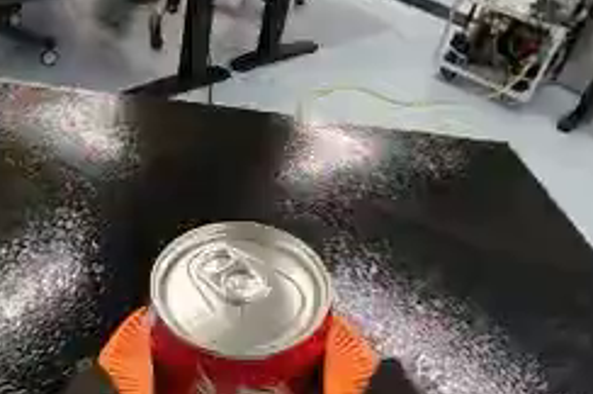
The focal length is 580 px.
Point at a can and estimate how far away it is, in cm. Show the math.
Pixel: (241, 290)
Edge pixels: (154, 368), (314, 368)
Span in pixels = 314 - 154 = 160 px
Real span ~ 3.8 cm
Depth = focal length * real span / span in pixels = 580 * 3.8 / 160 = 13.8 cm
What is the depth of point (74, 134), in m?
0.42
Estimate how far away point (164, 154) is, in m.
0.42
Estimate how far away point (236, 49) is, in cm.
263.4
